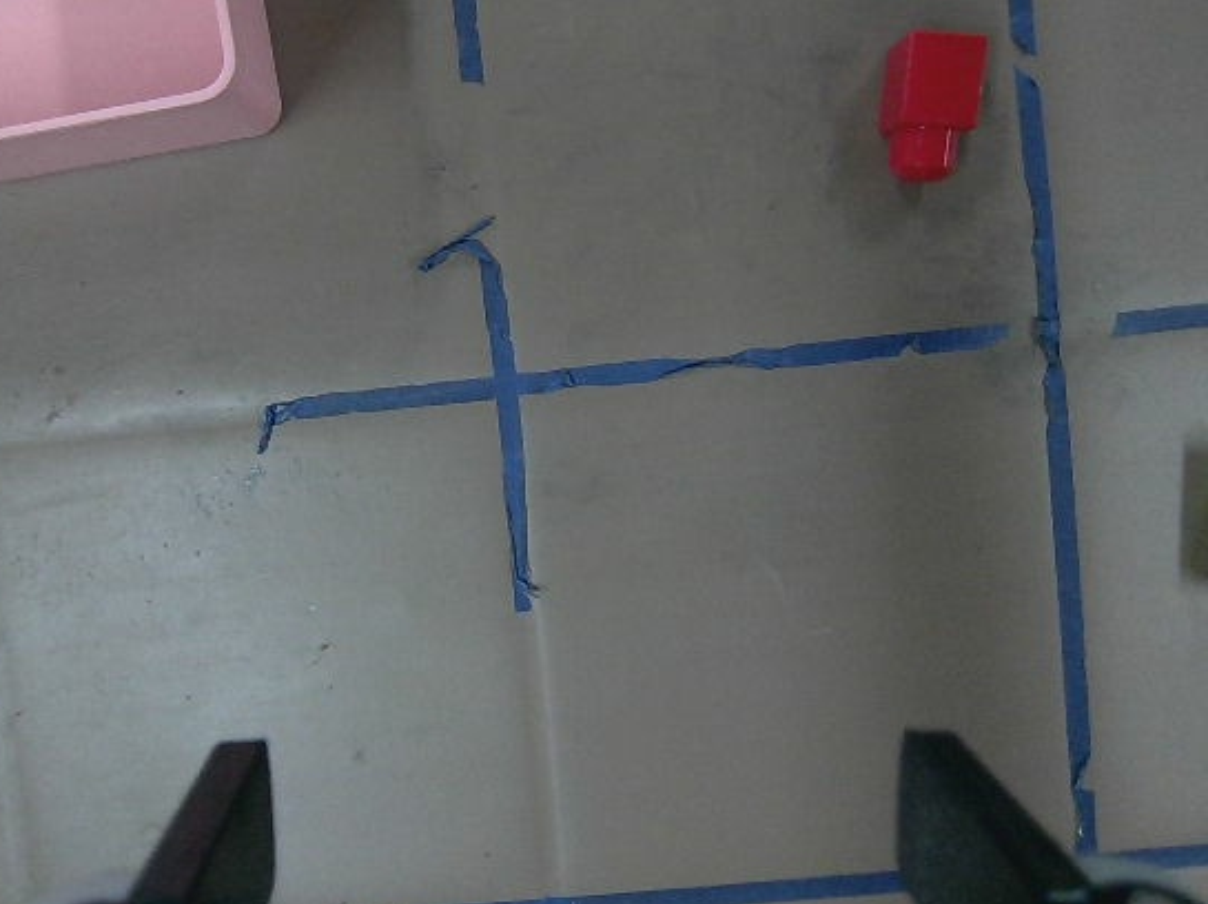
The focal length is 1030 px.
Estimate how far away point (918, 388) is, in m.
0.453
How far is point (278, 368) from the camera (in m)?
0.465
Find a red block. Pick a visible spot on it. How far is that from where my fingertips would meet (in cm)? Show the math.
Where the fingertips would meet: at (579, 758), depth ≈ 16.0 cm
Red block: at (934, 78), depth ≈ 41.4 cm
Forward = object depth - fingertip depth = 41.4 - 16.0 = 25.4 cm
Right of the fingertips ≈ 16.1 cm
Down from the fingertips ≈ -18.2 cm
Straight-line distance = √(forward² + right² + down²) = √(25.4² + 16.1² + (-18.2)²) = 35.2 cm
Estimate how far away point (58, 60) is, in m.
0.460
